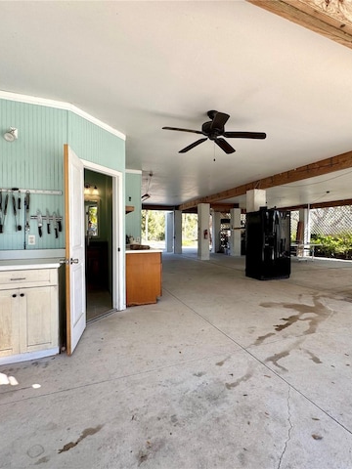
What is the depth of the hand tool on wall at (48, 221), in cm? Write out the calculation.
Opposite edges: (47, 208), (48, 234)
Real size ≈ 29.7 cm
Apparent size = √((48 - 47)² + (234 - 208)²) = 26 px
Focal length ≈ 260 px
Depth = focal length · real size / apparent size = 260 · 29.7 / 26 = 297.0 cm
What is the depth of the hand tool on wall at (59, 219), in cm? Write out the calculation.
Opposite edges: (57, 207), (60, 232)
Real size ≈ 29.3 cm
Apparent size = √((60 - 57)² + (232 - 207)²) = 25 px
Depth = focal length · real size / apparent size = 260 · 29.3 / 25 = 304.7 cm
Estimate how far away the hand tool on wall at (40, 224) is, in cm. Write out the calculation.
Opposite edges: (39, 210), (40, 237)
Real size ≈ 30.7 cm
Apparent size = √((40 - 39)² + (237 - 210)²) = 27 px
Depth = focal length · real size / apparent size = 260 · 30.7 / 27 = 295.6 cm
